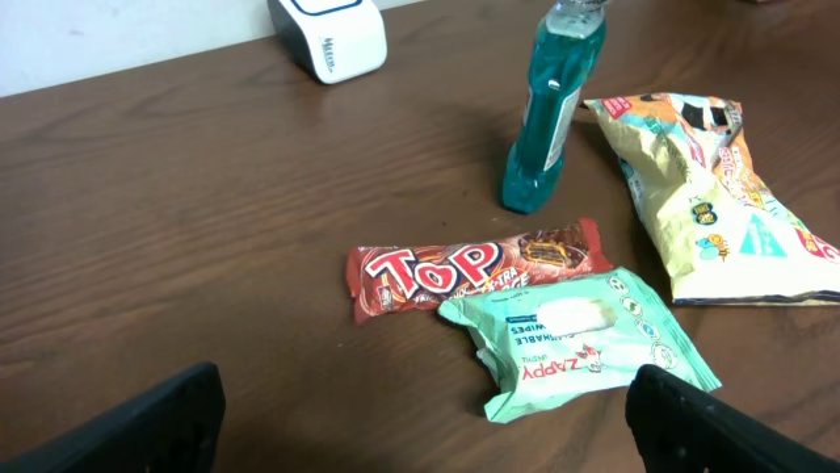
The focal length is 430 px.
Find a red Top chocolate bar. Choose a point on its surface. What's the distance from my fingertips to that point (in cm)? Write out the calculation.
Where the fingertips would meet: pixel (418, 388), depth: about 9.5 cm
Red Top chocolate bar: pixel (400, 277), depth: about 25.6 cm
Ahead = object depth - fingertip depth = 25.6 - 9.5 = 16.1 cm
Right of the fingertips: about -1.2 cm
Down from the fingertips: about -1.0 cm
Straight-line distance = sqrt(ahead^2 + right^2 + down^2) = sqrt(16.1^2 + (-1.2)^2 + (-1.0)^2) = 16.2 cm
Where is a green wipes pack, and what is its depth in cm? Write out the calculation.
Pixel: (567, 335)
Edges: (569, 281), (586, 392)
Apparent size = sqrt((586 - 569)^2 + (392 - 281)^2) = 112 px
True size: about 6.1 cm
Distance = focal length * true size / apparent size = 430 * 6.1 / 112 = 23.4 cm
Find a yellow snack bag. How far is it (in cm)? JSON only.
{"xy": [742, 254], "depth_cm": 24.3}
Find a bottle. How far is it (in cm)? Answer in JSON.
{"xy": [572, 25], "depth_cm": 23.2}
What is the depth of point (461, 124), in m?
0.403
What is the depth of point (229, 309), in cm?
26.3
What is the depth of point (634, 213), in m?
0.327
